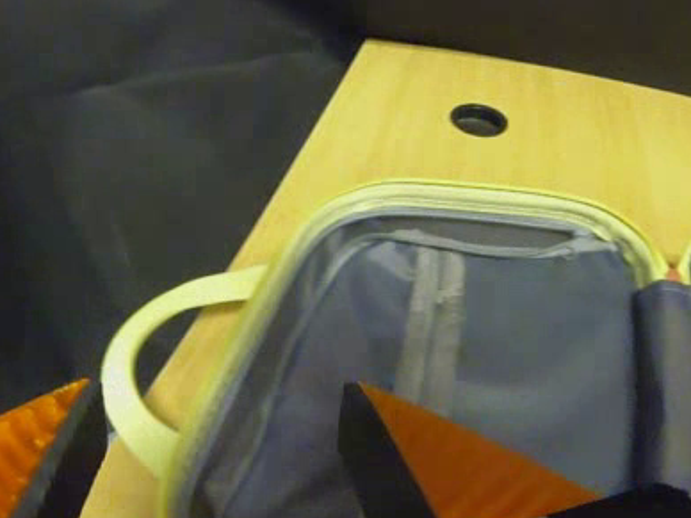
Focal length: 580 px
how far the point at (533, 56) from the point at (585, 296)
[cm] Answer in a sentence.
A string stretched from the point at (533, 56) to the point at (585, 296) would measure 39.0 cm.

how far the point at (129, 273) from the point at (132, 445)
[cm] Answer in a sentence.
A string stretched from the point at (129, 273) to the point at (132, 445) would measure 53.5 cm.

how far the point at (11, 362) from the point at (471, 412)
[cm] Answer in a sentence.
A string stretched from the point at (11, 362) to the point at (471, 412) would measure 69.2 cm.

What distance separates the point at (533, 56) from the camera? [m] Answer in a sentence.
The distance between the lens and the point at (533, 56) is 0.606 m.

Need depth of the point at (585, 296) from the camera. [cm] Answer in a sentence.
The distance from the camera to the point at (585, 296) is 35.4 cm.

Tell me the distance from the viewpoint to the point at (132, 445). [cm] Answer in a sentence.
In camera coordinates, the point at (132, 445) has a depth of 27.8 cm.

